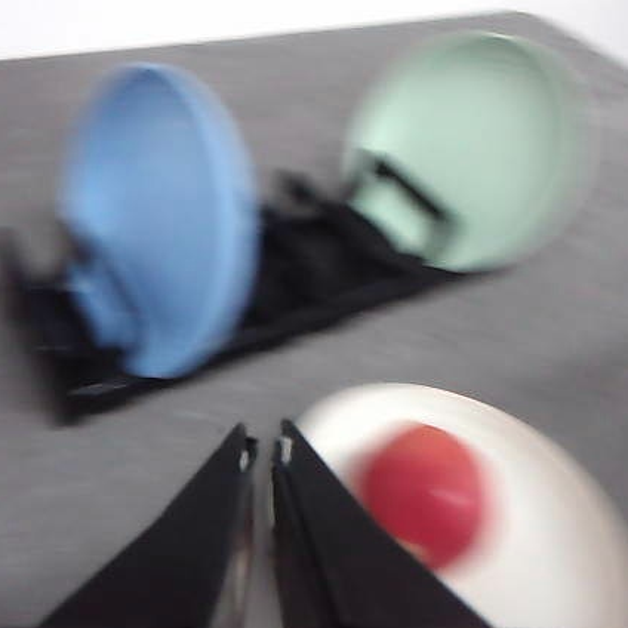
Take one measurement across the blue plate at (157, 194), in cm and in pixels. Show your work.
Real size: about 19.7 cm
Edge pixels: (141, 65), (177, 375)
Size in the image = sqrt((177 - 141)^2 + (375 - 65)^2) = 312 px
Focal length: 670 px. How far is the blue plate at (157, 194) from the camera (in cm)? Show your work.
Distance = focal length * real size / size in the image = 670 * 19.7 / 312 = 42.3 cm
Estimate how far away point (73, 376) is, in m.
0.447
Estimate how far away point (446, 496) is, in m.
0.357
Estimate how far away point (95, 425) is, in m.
0.443
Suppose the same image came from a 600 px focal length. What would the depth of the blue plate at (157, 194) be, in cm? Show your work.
Distance = focal length * real size / size in the image = 600 * 19.7 / 312 = 37.9 cm
